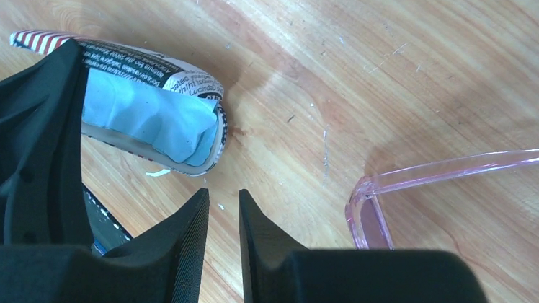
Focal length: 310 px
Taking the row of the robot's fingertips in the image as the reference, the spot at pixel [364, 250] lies below it.
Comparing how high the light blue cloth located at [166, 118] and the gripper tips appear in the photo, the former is higher.
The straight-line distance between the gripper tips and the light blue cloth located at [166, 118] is 10.6 cm.
